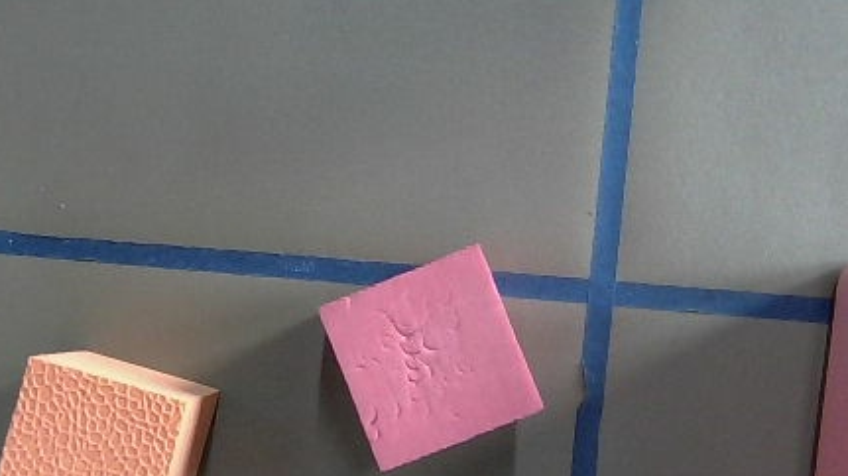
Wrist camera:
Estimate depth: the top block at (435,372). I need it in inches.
12.3 inches

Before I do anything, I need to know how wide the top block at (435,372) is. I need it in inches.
2.3 inches

